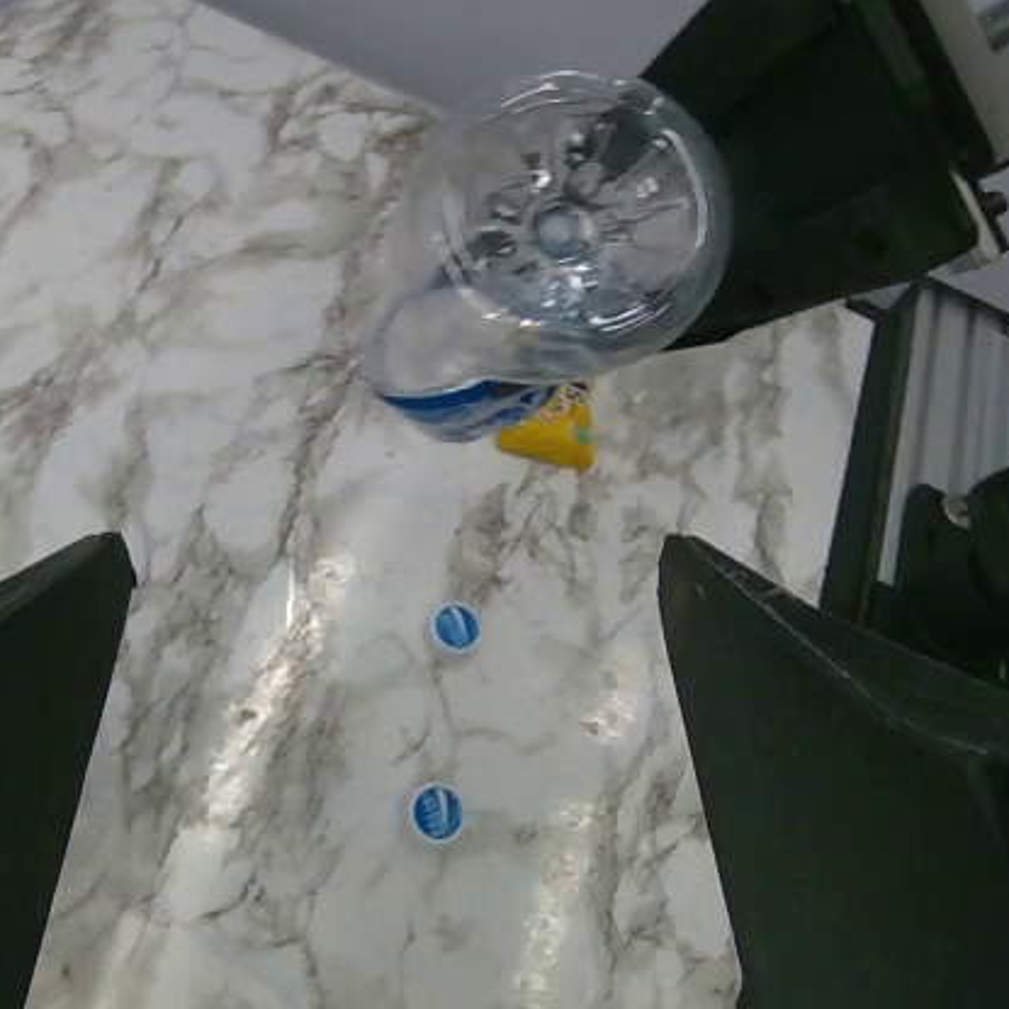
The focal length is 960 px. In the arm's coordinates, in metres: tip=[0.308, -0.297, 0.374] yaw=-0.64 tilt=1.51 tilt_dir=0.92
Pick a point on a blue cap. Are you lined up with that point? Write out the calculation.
Blue cap: pixel (436, 813)
Spot straight below the gripper: (259, 926)
Error right in the image ≈ 0.078 m
Error up in the image ≈ 0.049 m
Image right, in the arm's axes = (cos(yaw), sin(yaw)) = (cos(-0.64), sin(-0.64)) = (0.802, -0.597)
Image up, in the arm's axes = (-sin(yaw), cos(yaw)) = (0.597, 0.802)
Move = error right × image right + error up × image up = 0.078 × (0.802, -0.597) + 0.049 × (0.597, 0.802) = (0.092, -0.007) m
New position = tip + move = (0.308, -0.297) + (0.092, -0.007) = (0.400, -0.304) m
Distance to move = √(0.092² + (-0.007)²) = 0.092 m
Lined up (within 0.02 m)? 0.092 ≥ 0.02, so no
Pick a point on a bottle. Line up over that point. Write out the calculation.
Bottle: pixel (560, 229)
Spot straight below the gripper: (259, 926)
Error right in the image ≈ 0.028 m
Error up in the image ≈ 0.065 m
Image right, in the arm's axes = (cos(yaw), sin(yaw)) = (cos(-0.64), sin(-0.64)) = (0.802, -0.597)
Image up, in the arm's axes = (-sin(yaw), cos(yaw)) = (0.597, 0.802)
Move = error right × image right + error up × image up = 0.028 × (0.802, -0.597) + 0.065 × (0.597, 0.802) = (0.061, 0.035) m
New position = tip + move = (0.308, -0.297) + (0.061, 0.035) = (0.369, -0.262) m
Distance to move = √(0.061² + 0.035²) = 0.070 m
Lined up before the move (within 0.02 m)? 0.070 ≥ 0.02, so no
